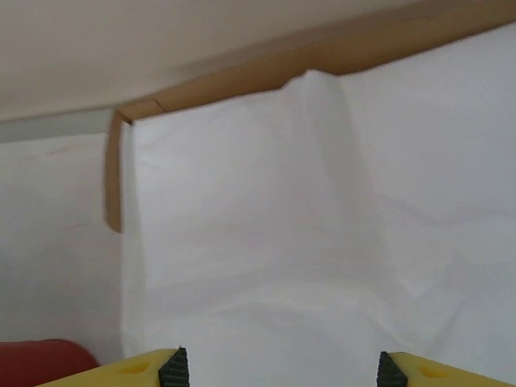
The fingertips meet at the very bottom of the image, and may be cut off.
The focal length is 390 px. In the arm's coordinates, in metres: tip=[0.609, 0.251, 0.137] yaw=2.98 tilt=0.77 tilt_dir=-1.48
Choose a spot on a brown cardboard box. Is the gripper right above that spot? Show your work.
Brown cardboard box: at (369, 41)
Where the gripper would land: (318, 358)
Error right in the picture ~ 0.028 m
Error up in the picture ~ 0.144 m
Picture right, in the arm's axes = (cos(yaw), sin(yaw)) = (cos(2.98), sin(2.98)) = (-0.987, 0.161)
Picture up, in the arm's axes = (-sin(yaw), cos(yaw)) = (-0.161, -0.987)
Move = error right * picture right + error up * picture up = 0.028 * (-0.987, 0.161) + 0.144 * (-0.161, -0.987) = (-0.051, -0.138) m
New position = tip + move = (0.609, 0.251) + (-0.051, -0.138) = (0.558, 0.113) m
Length of the move = sqrt((-0.051)**2 + (-0.138)**2) = 0.147 m
Lined up (within 0.02 m)? 0.147 >= 0.02, so no
